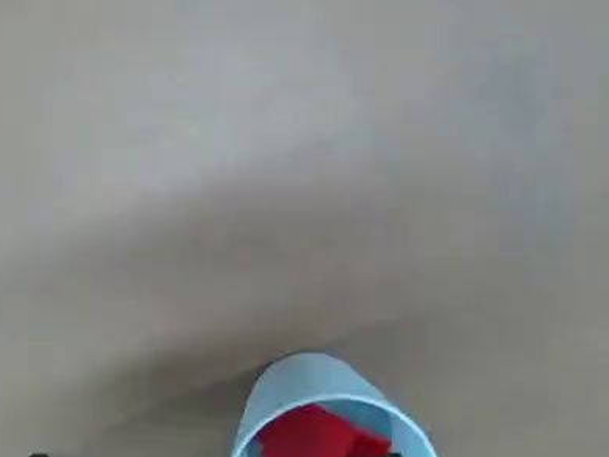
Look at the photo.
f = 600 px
Input: Need depth of the tiny bright red cube at (315, 448) from the camera.
Output: Around 22.9 cm
Input: How far back from the lens is the spot at (175, 375)?
Output: Around 27.2 cm
Input: What distance separates the tiny bright red cube at (315, 448) from the spot at (289, 268)?
Output: Around 8.2 cm
Input: How much distance lies between the spot at (436, 120) and the spot at (605, 205), point to point?
Output: Around 9.0 cm
